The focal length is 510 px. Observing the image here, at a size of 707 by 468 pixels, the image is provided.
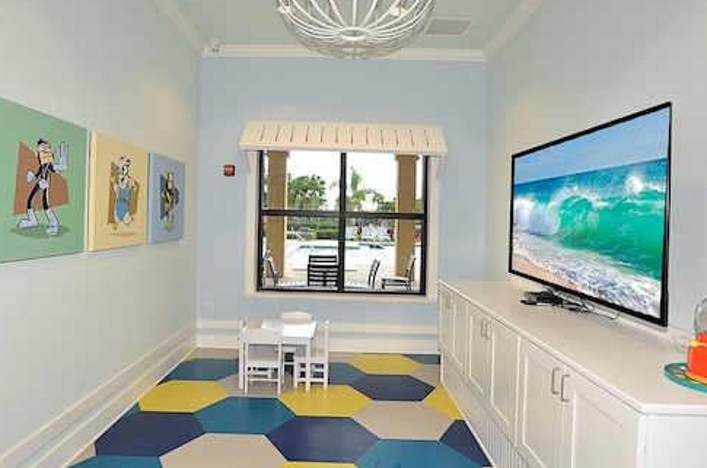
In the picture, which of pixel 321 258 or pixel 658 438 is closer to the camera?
pixel 658 438

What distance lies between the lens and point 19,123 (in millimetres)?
2244

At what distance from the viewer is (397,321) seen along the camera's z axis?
5.06 meters

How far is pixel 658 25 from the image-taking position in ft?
7.82

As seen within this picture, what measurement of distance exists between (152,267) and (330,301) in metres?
1.80

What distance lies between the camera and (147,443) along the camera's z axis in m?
2.92

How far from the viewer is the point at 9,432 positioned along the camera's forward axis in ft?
7.32

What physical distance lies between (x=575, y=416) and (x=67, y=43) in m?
2.92

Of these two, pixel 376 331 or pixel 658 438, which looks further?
pixel 376 331

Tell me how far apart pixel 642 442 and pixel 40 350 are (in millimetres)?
2557

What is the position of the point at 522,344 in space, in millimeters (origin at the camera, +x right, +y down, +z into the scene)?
(753, 495, 2258)

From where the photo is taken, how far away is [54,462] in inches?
101

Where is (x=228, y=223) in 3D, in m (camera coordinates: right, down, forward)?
(-1.24, -0.10, 5.08)

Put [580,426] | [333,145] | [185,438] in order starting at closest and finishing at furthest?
[580,426] < [185,438] < [333,145]

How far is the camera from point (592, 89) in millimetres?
2950

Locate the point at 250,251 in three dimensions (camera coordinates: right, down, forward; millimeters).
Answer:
(-1029, 178, 5080)

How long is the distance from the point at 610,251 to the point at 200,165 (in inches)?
154

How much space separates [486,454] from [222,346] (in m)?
2.99

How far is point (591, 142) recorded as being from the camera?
2504mm

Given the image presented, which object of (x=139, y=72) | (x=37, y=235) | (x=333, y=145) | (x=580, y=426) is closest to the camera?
(x=580, y=426)

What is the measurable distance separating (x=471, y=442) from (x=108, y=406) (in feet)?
7.35

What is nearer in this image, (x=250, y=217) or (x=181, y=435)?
(x=181, y=435)

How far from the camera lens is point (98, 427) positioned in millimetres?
3011
